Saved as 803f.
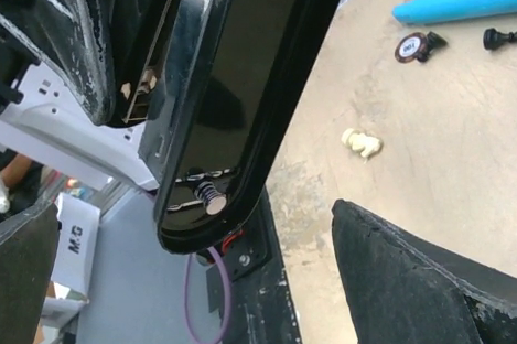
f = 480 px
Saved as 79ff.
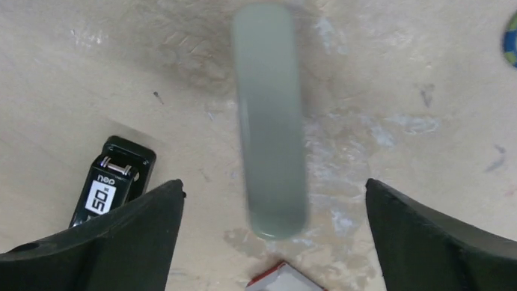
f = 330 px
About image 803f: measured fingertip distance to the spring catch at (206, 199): 0.7 in.
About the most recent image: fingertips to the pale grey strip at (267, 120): 1.5 in.
